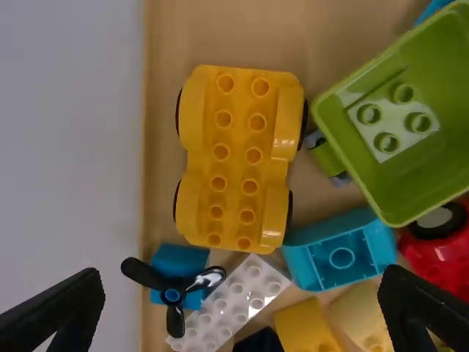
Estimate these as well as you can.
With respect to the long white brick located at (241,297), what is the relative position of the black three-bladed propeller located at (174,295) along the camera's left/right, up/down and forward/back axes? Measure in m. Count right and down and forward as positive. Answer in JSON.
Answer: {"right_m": -0.042, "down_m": -0.004, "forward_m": -0.008}
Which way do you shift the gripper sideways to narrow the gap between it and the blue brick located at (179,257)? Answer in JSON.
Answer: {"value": "left"}
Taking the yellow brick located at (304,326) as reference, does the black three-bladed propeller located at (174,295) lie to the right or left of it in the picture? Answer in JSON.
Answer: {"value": "left"}
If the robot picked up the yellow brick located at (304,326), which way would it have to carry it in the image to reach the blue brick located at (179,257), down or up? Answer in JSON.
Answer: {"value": "up"}
